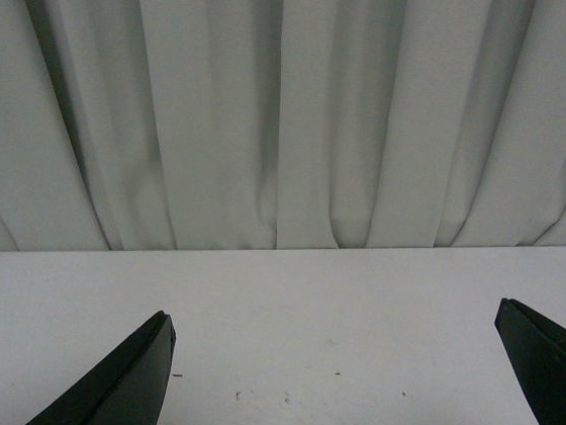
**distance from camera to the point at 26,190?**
Somewhere near 52.0 cm.

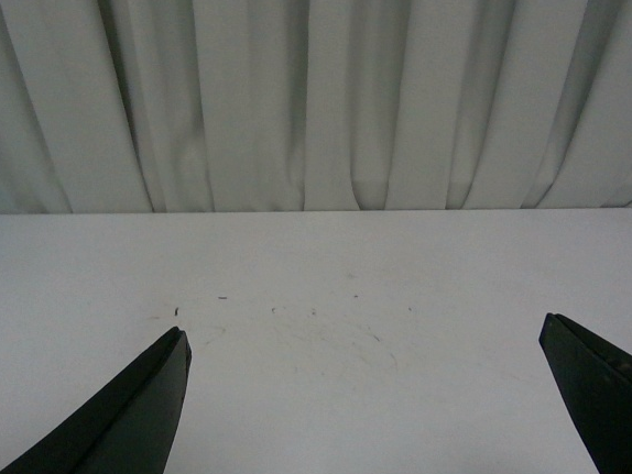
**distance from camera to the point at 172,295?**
Somewhere near 53.1 cm.

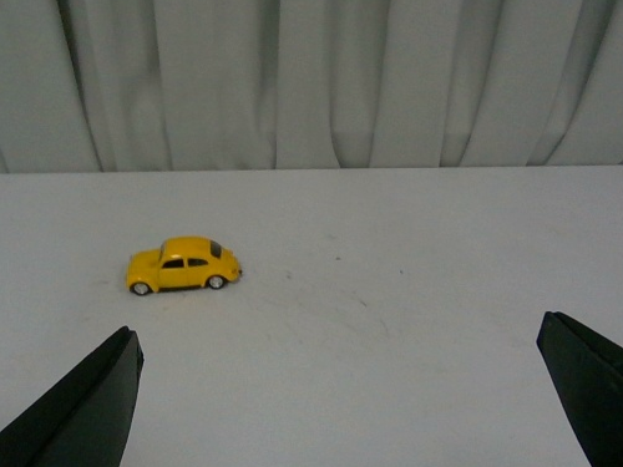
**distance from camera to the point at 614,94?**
Somewhere near 64.6 cm.

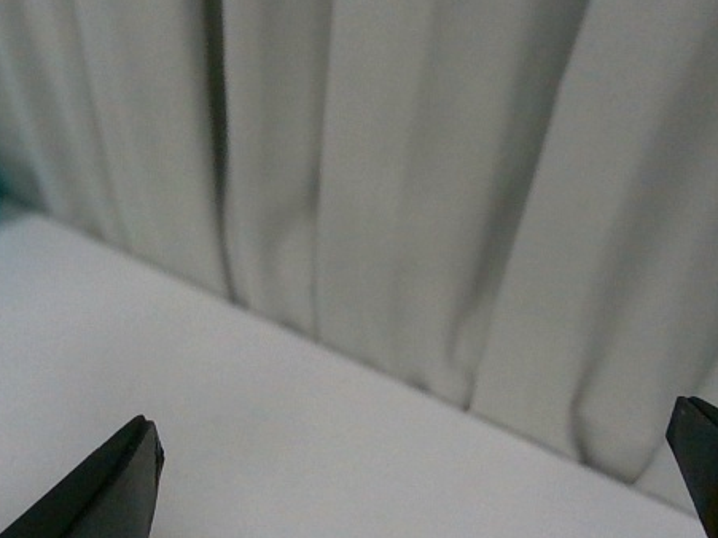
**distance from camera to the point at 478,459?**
Somewhere near 47.7 cm.

